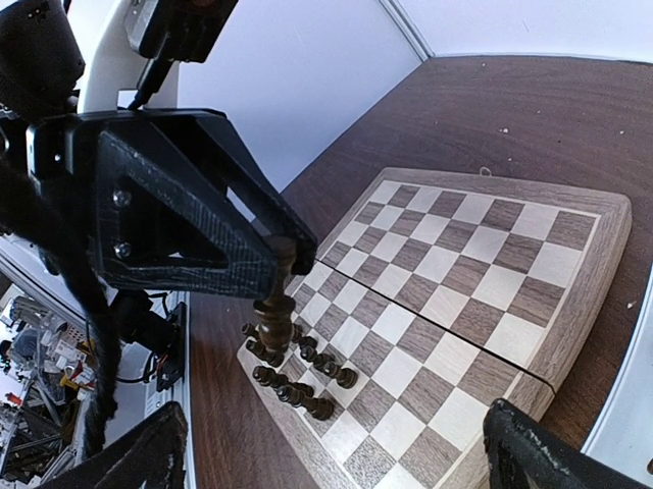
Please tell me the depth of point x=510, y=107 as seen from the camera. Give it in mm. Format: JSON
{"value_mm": 370}
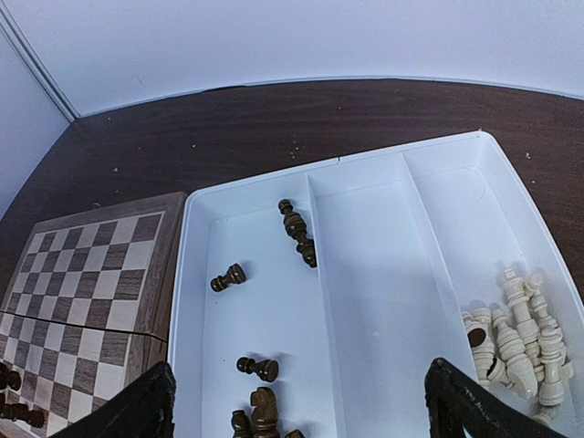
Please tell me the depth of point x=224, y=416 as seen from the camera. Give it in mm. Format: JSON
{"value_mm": 179}
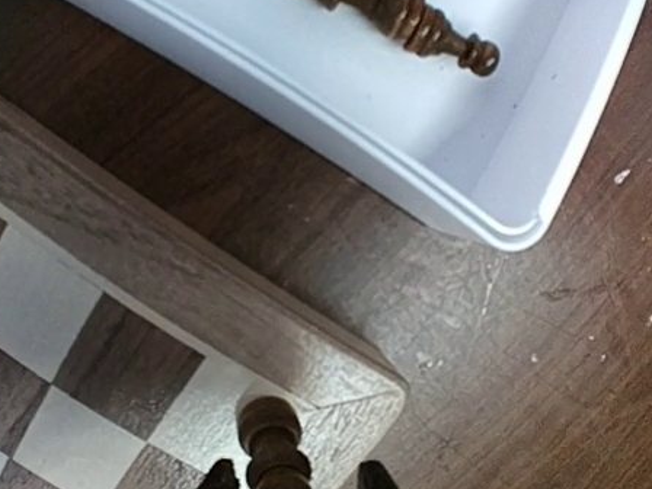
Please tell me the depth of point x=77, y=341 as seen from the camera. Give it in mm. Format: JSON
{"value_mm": 111}
